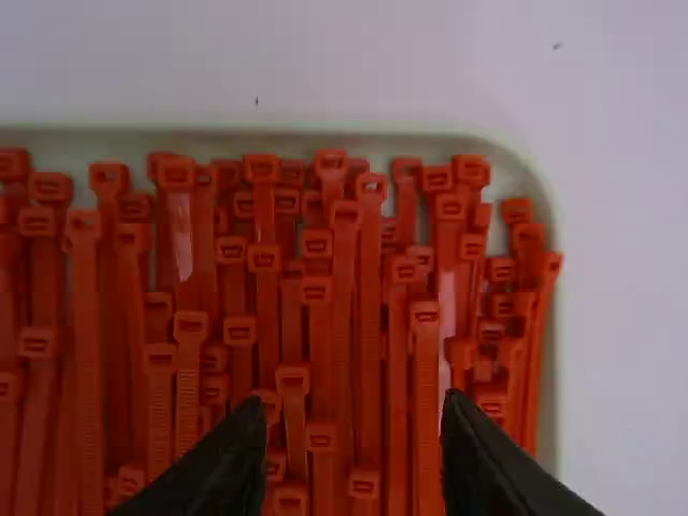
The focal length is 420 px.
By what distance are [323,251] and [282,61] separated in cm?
6.4

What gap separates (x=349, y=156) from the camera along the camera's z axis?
0.133 meters

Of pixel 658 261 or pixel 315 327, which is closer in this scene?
pixel 315 327

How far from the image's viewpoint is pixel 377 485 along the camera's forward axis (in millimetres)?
128

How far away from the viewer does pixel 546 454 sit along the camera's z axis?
148 mm

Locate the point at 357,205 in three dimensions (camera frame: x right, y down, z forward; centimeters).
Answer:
(0.1, -1.6, 12.4)

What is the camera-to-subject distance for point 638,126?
0.519 ft

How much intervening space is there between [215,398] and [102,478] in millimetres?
38

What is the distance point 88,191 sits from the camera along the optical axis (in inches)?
4.75

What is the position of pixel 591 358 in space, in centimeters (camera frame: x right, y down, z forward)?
(8.9, 3.6, 15.5)

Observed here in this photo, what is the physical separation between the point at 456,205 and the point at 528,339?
5.0 cm

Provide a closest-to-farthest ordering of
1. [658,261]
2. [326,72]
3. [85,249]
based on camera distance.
[85,249] → [326,72] → [658,261]

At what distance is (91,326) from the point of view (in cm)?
11.7

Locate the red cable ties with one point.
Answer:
[312,269]

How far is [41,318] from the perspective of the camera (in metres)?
0.115

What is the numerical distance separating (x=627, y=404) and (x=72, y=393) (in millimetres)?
188

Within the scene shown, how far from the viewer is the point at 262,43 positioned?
0.134 meters

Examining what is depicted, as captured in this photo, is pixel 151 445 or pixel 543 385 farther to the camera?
pixel 543 385
